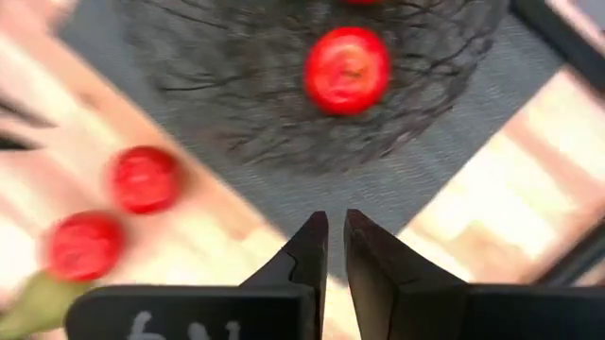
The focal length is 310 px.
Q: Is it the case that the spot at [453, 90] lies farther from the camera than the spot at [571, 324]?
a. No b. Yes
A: b
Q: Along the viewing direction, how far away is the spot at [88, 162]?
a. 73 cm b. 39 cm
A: b
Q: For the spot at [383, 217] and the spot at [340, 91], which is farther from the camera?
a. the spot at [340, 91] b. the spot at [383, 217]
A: b
